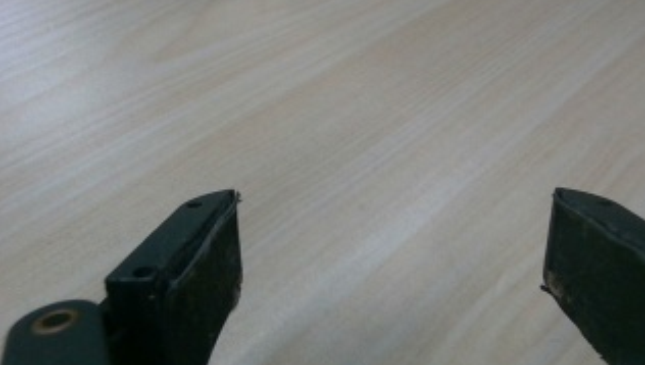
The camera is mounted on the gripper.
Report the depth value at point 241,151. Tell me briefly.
Around 16.8 cm.
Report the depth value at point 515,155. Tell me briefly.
Around 16.5 cm.
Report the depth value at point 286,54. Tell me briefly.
Around 20.0 cm.
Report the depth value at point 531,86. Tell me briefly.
Around 18.7 cm.
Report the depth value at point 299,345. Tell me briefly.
Around 12.7 cm.
